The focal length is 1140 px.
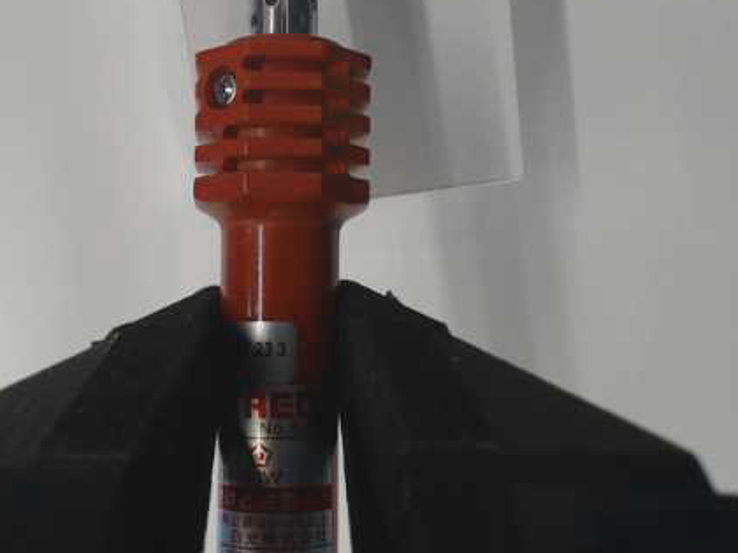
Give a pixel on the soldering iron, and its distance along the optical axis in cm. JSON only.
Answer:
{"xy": [280, 136], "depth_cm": 14.9}

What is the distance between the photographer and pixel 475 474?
0.274 feet

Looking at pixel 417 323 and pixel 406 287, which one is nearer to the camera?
pixel 417 323

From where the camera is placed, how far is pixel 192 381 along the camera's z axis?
0.12 metres

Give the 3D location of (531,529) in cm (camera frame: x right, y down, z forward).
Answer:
(1.1, 1.7, 7.7)

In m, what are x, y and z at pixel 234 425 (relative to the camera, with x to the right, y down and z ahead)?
(-0.018, 0.020, 0.151)

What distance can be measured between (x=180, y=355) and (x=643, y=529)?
0.06 meters

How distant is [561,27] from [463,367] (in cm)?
12.9

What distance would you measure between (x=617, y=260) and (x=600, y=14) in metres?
0.05

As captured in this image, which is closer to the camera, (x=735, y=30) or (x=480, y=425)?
(x=480, y=425)

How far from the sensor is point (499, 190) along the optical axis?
227 mm

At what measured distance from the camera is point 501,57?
0.20m

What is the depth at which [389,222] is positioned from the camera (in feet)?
0.74

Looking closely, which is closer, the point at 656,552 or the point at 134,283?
the point at 656,552

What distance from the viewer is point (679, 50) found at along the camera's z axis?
226 millimetres

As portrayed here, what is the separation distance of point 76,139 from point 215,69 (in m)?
0.07

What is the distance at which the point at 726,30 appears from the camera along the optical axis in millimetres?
227

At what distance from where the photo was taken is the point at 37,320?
221 mm
